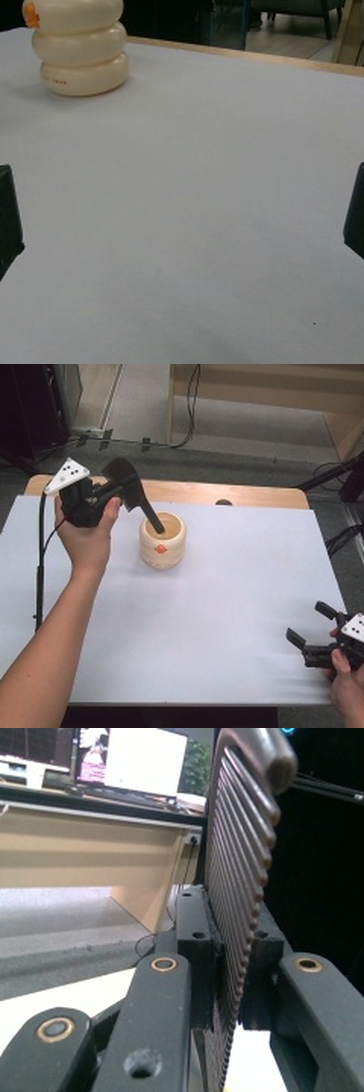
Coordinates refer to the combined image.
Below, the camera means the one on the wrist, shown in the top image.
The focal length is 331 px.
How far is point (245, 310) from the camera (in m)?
0.149
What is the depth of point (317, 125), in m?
0.281
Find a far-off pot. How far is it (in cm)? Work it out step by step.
Pixel: (79, 46)
Opposite edges: (34, 48), (123, 48)
Size in the image = 123 - 34 = 89 px
Real size ~ 9.2 cm
Distance = focal length * real size / size in the image = 331 * 9.2 / 89 = 34.2 cm
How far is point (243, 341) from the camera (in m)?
0.137
